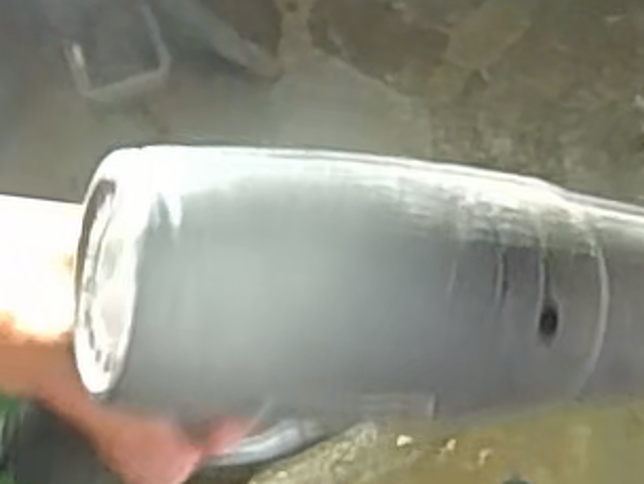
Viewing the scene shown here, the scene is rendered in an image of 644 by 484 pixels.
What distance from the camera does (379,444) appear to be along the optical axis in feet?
4.53

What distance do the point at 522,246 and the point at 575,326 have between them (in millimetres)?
27

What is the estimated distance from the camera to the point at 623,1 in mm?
1608

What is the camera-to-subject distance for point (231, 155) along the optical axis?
12.89 inches

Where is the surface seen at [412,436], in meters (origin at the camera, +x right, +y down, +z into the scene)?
(0.101, 0.215, 1.386)

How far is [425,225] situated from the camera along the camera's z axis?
32.9 centimetres

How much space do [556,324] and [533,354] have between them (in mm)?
10

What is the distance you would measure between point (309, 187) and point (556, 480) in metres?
1.09

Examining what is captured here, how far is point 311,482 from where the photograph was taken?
139.7cm

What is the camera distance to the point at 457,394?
1.090ft

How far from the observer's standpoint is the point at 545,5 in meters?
1.61

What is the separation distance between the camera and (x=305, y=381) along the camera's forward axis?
325mm

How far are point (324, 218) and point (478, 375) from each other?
58 millimetres

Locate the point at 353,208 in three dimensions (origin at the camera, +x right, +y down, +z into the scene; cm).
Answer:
(0.8, -0.9, 32.8)

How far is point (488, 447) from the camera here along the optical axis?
53.75 inches

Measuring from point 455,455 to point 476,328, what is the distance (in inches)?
41.96

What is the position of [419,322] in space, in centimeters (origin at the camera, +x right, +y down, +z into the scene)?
(2.5, 2.1, 32.9)

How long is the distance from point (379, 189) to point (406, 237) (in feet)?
0.05
